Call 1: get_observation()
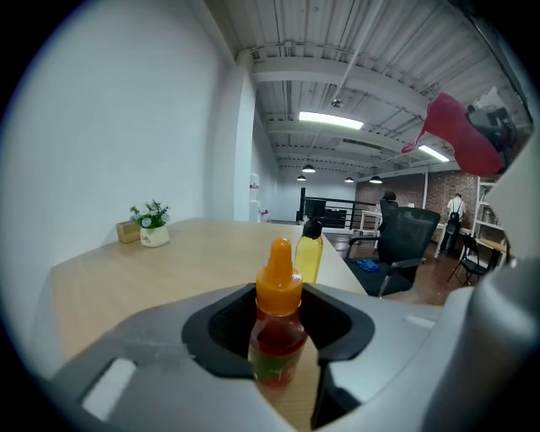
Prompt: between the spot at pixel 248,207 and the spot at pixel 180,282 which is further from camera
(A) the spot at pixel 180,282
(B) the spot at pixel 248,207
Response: B

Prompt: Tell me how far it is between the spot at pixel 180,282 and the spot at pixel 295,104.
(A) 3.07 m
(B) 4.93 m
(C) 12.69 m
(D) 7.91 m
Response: A

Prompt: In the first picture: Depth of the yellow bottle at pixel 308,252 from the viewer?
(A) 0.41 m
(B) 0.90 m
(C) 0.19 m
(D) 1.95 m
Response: C

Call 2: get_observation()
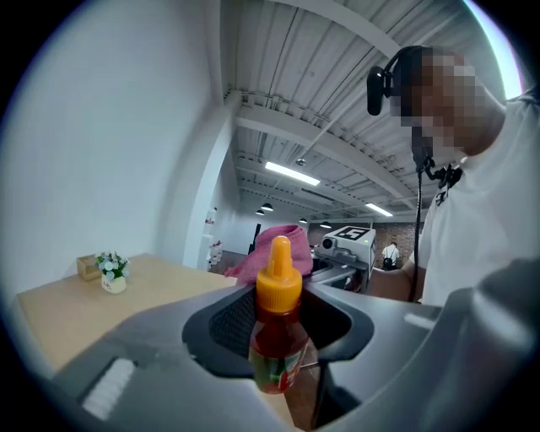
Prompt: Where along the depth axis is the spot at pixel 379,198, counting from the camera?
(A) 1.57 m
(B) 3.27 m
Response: B

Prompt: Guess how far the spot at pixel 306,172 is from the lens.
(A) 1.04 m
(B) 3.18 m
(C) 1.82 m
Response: B

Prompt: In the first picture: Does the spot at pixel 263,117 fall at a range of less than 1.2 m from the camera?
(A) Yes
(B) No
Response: B

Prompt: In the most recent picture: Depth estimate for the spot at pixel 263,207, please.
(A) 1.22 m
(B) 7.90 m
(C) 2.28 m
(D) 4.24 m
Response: D

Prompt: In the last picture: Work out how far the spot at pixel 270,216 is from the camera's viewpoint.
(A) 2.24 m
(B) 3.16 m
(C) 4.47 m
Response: C

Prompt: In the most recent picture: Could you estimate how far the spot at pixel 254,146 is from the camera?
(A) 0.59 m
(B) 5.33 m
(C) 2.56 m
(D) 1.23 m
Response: C

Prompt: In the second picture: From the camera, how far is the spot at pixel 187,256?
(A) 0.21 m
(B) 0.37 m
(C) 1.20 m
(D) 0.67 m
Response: C

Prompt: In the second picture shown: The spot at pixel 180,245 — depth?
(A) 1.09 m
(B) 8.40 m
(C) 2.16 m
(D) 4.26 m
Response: A

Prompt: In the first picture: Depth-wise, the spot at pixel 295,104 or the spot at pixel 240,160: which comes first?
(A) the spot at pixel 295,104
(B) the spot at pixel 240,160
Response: B

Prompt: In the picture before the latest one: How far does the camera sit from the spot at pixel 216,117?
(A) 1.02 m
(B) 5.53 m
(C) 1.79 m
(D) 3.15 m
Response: A

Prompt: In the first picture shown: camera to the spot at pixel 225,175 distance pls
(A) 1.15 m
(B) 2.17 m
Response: A

